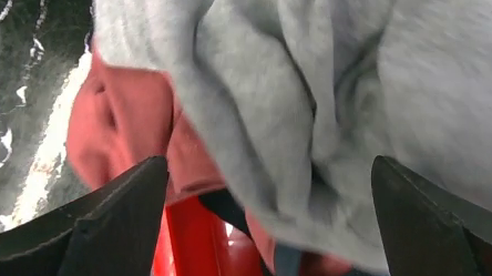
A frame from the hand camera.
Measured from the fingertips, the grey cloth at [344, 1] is 0.059 metres away.
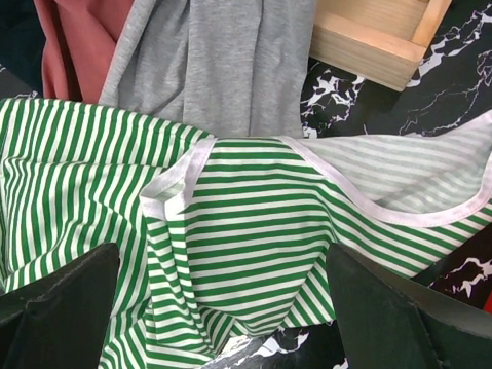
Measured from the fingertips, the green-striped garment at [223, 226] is 0.157 metres away.
